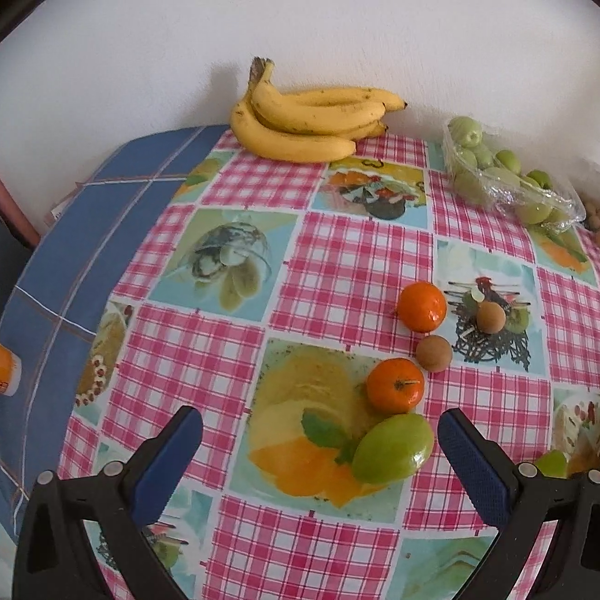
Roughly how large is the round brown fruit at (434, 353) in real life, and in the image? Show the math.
True span ≈ 2.5 cm
Opposite edges: (434, 335), (434, 372)
Apparent span = 372 - 335 = 37 px
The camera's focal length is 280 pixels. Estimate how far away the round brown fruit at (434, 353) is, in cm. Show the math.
Distance from the camera = focal length * true span / apparent span = 280 * 2.5 / 37 = 18.9 cm
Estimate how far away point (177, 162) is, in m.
0.324
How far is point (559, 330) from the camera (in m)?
0.202
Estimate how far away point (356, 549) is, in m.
0.143
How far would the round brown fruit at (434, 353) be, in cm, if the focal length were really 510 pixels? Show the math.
Distance from the camera = focal length * true span / apparent span = 510 * 2.5 / 37 = 34.5 cm
